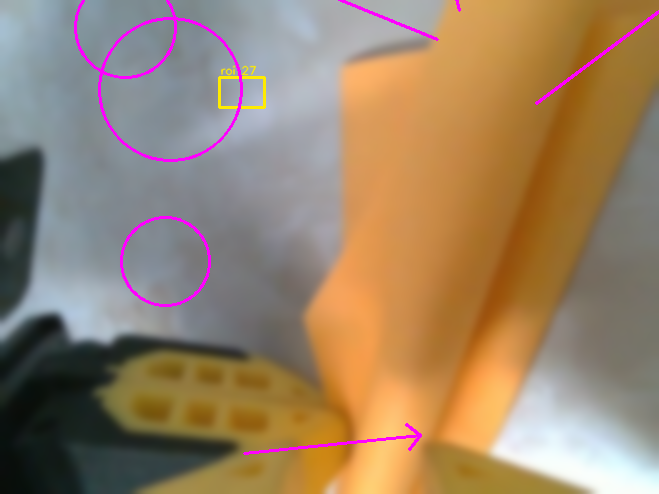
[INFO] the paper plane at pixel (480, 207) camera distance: 3.5 in
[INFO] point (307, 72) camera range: 5.7 in
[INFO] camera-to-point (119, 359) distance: 5.9 in
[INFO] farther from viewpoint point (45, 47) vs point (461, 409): point (45, 47)
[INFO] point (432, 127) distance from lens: 3.6 in
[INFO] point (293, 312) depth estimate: 6.4 in
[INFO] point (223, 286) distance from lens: 7.5 in
